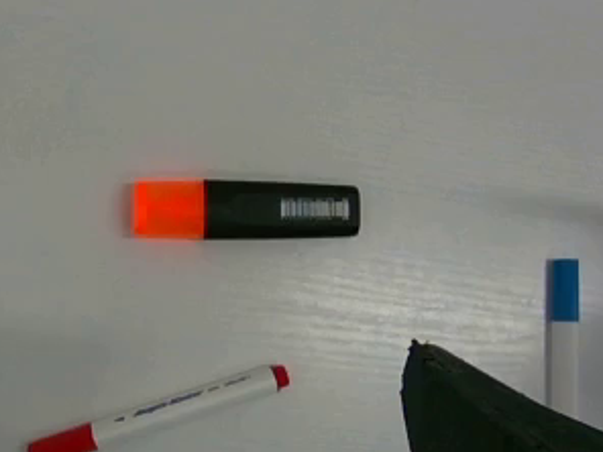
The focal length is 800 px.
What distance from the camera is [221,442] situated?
0.361m

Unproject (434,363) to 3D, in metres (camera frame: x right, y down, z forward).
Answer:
(0.021, 0.022, 0.132)

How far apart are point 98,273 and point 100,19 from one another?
0.396ft

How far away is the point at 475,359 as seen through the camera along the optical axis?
389 millimetres

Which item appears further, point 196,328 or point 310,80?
point 310,80

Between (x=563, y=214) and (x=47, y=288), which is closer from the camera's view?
(x=47, y=288)

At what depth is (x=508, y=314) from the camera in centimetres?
39.4

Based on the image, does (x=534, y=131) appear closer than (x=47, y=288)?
No

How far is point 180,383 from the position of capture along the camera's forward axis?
0.361 m

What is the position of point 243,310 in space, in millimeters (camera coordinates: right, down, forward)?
(-28, 39, 370)

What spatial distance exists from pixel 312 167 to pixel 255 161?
2.7 centimetres

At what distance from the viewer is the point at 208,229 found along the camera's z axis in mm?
359

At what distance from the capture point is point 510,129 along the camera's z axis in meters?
0.405

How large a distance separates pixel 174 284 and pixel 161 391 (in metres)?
0.050

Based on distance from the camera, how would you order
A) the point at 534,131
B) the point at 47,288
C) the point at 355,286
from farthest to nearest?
the point at 534,131, the point at 355,286, the point at 47,288

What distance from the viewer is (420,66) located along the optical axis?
40.0cm

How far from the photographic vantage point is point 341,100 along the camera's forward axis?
0.391 m

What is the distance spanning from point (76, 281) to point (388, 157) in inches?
6.25

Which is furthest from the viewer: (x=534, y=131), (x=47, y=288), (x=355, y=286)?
(x=534, y=131)

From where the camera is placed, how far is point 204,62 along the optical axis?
14.98 inches

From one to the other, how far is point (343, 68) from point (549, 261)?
136mm

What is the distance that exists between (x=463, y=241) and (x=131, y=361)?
0.168 meters

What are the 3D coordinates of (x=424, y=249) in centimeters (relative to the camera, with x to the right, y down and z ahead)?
(5.8, 1.2, 39.0)
